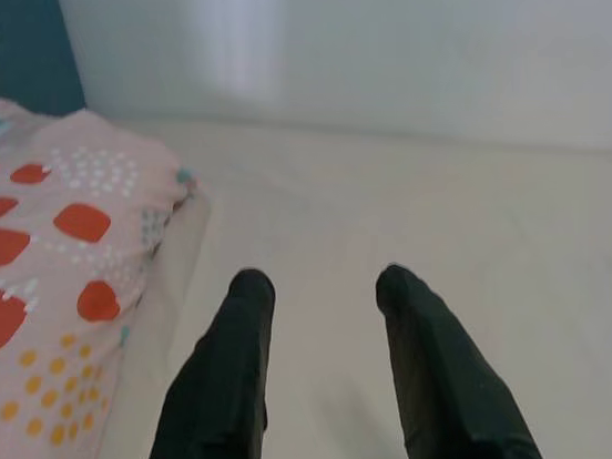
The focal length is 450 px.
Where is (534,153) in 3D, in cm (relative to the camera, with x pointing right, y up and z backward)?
(48.8, 16.3, -97.0)

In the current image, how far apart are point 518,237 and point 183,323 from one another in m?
0.537

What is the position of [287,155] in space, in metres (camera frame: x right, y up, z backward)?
(-0.036, 0.148, -0.903)

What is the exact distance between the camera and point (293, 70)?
95.0 cm

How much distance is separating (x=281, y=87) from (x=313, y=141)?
141 mm

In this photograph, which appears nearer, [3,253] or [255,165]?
[3,253]

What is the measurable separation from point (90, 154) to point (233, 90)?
0.434 metres

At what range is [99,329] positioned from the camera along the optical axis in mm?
477

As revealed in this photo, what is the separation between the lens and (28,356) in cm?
40.7

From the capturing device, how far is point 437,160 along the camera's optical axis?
0.923m

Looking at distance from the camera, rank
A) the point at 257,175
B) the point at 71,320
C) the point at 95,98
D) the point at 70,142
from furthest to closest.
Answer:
the point at 95,98, the point at 257,175, the point at 70,142, the point at 71,320

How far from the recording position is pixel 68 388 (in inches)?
16.54

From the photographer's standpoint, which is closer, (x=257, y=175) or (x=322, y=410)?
(x=322, y=410)

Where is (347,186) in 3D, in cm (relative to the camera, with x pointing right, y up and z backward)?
(7.6, 7.8, -82.8)

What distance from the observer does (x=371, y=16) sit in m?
0.883

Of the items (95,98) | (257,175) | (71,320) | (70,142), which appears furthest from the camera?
(95,98)

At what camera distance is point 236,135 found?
0.962 metres

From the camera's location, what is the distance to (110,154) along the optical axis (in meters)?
0.643

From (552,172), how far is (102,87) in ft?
3.199

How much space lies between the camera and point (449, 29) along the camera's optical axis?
88.5cm

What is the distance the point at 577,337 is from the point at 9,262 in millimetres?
667

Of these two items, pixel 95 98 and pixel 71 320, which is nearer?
pixel 71 320

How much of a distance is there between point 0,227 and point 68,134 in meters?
0.218
